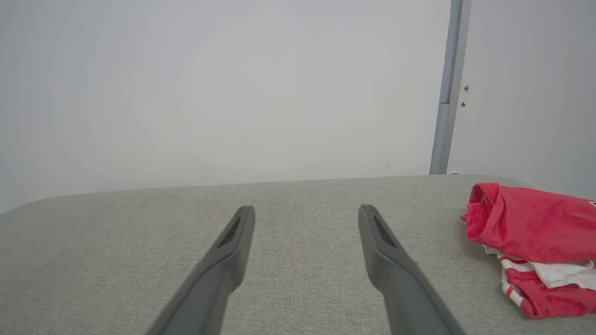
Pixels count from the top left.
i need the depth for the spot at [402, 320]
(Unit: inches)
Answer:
2.6 inches
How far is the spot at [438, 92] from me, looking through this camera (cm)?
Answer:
56.3 centimetres
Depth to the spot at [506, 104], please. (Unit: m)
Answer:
0.580 metres
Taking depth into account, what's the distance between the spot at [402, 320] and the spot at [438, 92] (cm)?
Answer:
60.9 centimetres
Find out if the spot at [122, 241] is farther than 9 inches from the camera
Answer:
Yes
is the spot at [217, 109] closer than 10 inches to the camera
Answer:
No
